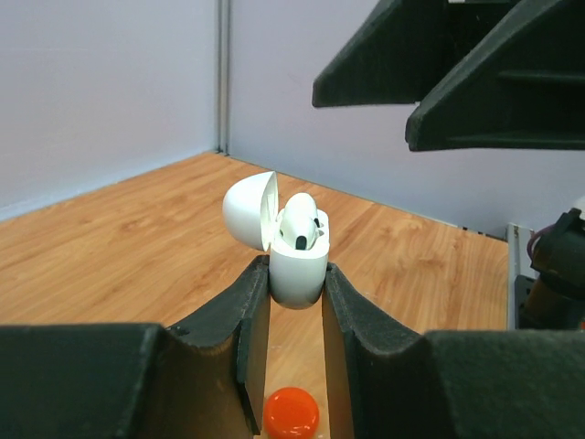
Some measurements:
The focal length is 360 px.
<question>What's the depth of the white bud @ (x=300, y=224) in this frame?
a: 12.4 cm b: 24.2 cm</question>
<answer>a</answer>
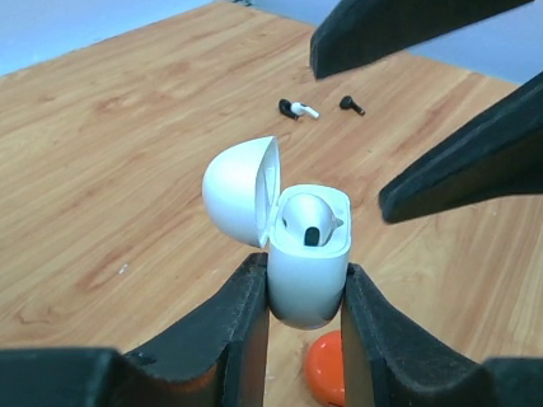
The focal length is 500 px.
<question>What's the depth of the spot at (x=355, y=270) in this frame?
a: 25.8 cm b: 13.0 cm</question>
<answer>b</answer>
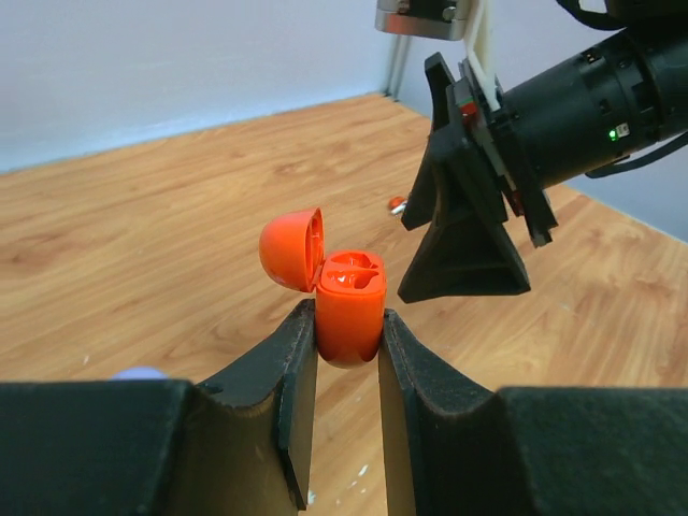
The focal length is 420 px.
<question>What's the depth of the orange charging case @ (x=349, y=302) in this frame?
a: 11.3 cm b: 17.2 cm c: 26.1 cm d: 39.8 cm</question>
<answer>a</answer>
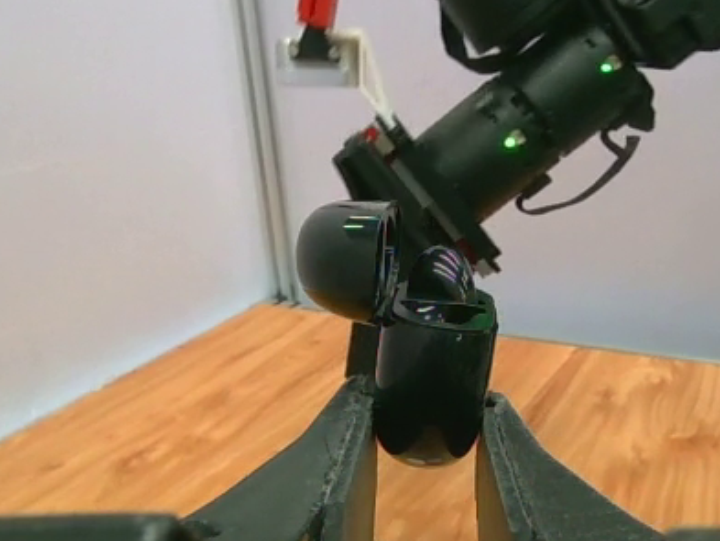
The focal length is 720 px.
<question>What's the depth of the spot at (x=704, y=318) in this frame?
a: 796.7 cm b: 367.9 cm c: 78.4 cm d: 169.9 cm</question>
<answer>c</answer>
